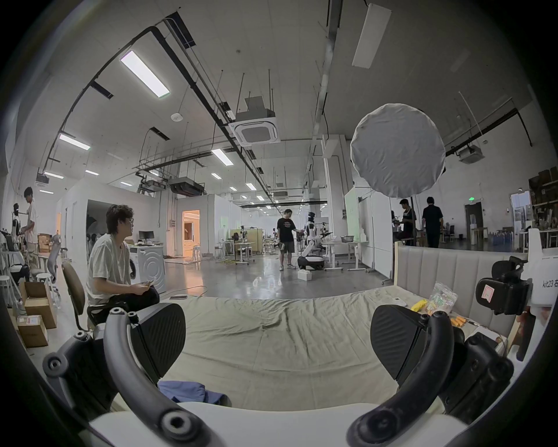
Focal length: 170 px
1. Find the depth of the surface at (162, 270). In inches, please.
93.0 in
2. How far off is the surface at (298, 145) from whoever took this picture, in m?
7.107 m
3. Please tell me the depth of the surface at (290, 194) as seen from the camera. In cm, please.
857.3 cm
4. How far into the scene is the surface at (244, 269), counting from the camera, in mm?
4877 mm
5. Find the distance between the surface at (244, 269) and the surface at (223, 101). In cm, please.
543.5 cm
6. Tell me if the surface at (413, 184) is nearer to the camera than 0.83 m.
no
